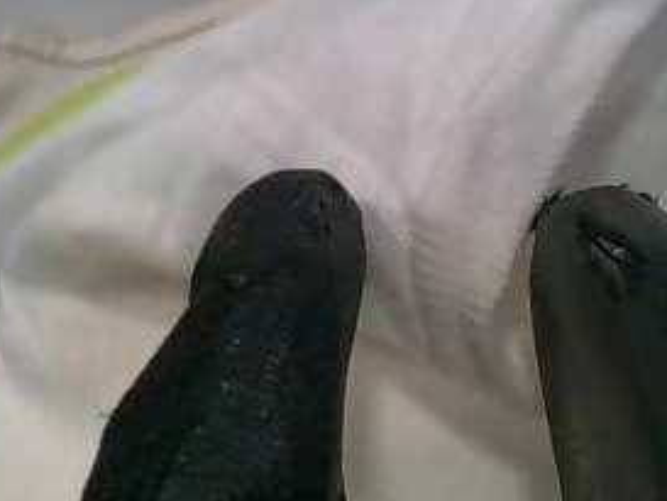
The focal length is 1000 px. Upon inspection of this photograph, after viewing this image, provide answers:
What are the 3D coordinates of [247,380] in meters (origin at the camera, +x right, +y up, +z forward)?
(-0.006, -0.009, 0.069)

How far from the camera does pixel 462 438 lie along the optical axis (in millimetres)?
110

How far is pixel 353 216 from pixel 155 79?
0.057 metres

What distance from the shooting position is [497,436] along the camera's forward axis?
0.356 ft

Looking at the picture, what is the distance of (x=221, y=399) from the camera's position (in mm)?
67

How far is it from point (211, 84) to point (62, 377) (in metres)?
0.049

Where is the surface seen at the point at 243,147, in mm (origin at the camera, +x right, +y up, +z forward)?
(-11, 13, 125)

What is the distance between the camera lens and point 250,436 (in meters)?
0.066

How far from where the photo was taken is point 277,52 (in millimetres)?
129

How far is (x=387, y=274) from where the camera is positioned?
0.108 metres

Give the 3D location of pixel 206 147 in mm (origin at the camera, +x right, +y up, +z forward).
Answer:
(-16, 13, 129)

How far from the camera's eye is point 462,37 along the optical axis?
10.9 cm

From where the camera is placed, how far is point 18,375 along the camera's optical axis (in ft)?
0.517

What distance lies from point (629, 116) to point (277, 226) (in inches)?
1.72

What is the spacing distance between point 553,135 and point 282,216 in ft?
0.100

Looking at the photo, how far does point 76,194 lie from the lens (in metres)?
0.143
